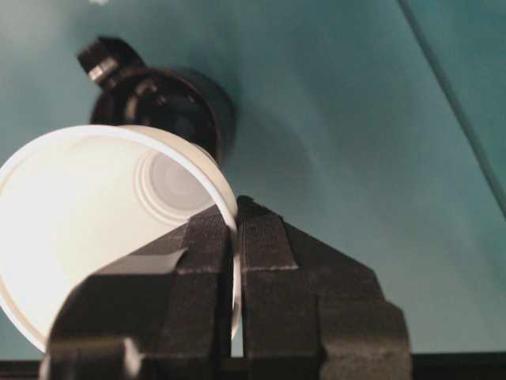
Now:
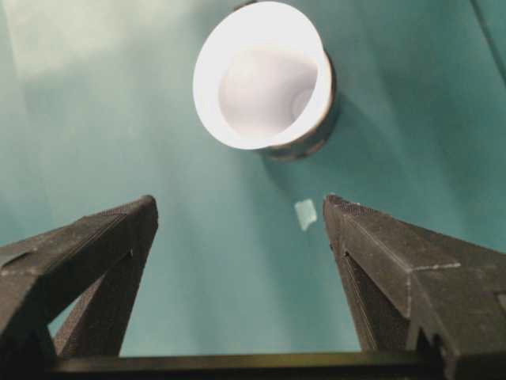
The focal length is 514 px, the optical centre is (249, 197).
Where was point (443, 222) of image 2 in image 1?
[385, 223]
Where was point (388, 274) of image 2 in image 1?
on the gripper
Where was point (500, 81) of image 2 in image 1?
[428, 68]
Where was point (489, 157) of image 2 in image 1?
[424, 153]
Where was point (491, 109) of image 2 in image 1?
[421, 101]
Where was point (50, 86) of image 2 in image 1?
out of view
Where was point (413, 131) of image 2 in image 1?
[344, 136]
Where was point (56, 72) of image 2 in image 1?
out of view
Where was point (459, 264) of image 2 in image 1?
on the gripper
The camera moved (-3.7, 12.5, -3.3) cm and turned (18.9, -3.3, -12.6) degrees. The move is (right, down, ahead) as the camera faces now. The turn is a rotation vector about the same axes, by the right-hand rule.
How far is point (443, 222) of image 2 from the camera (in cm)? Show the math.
Same point in image 1: (385, 223)
Lens distortion: small
Corrected for the turn = (385, 223) rotated by (-18.9, 3.3, 12.6) degrees = (401, 440)
Shift in y = 440 − 222 = 218 px
Pixels from centre = 440 − 197 = 243 px
Depth = (focal length × move down − pixels from centre × move ahead) / shift = (514 × 12.5 − 243 × (-3.3)) / 218 = (6425 − (-801.9)) / 218 = 7226.9 / 218 = 33.2 cm
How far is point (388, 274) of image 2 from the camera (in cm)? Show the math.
Same point in image 1: it moves with the camera, so can't triangulate
Estimated depth ≈ 9.9 cm
